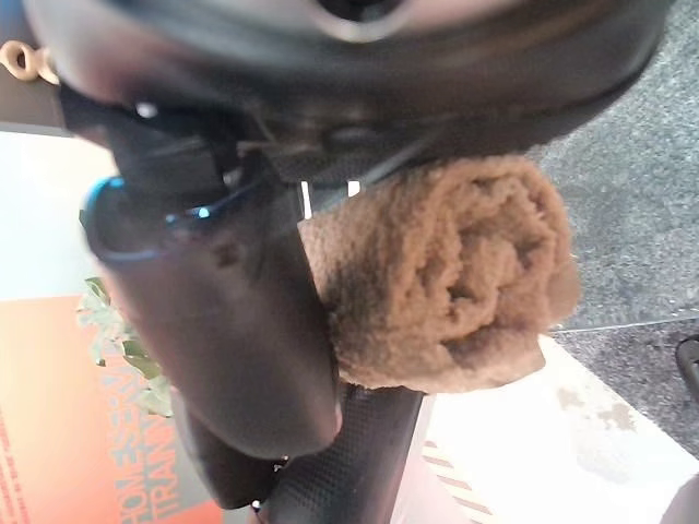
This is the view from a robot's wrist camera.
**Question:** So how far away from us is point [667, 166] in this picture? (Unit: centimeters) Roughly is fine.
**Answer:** 43 cm.

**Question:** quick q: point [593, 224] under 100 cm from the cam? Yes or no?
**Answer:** Yes.

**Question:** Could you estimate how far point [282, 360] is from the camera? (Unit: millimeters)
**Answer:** 70 mm.

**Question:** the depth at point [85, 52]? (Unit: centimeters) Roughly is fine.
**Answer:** 4 cm.

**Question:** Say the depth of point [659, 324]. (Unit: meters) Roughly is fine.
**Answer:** 0.45 m.

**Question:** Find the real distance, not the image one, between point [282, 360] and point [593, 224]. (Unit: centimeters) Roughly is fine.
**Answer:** 60 cm.

